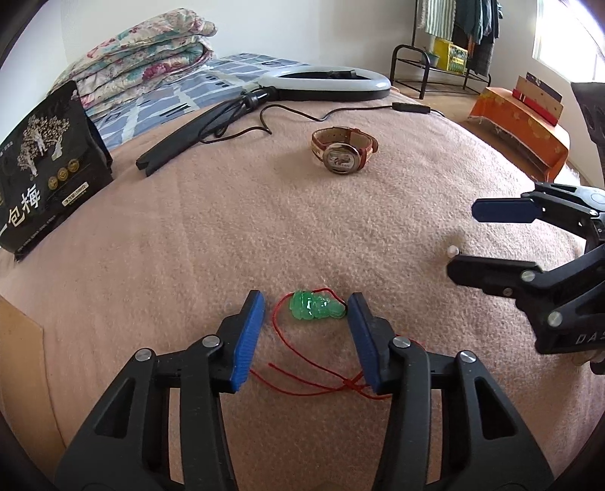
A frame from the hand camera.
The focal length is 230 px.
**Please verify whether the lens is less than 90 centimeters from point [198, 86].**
yep

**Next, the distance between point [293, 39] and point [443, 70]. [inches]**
46.6 inches

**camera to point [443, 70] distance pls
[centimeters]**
123.2 centimeters

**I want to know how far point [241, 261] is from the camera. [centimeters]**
13.9 centimeters

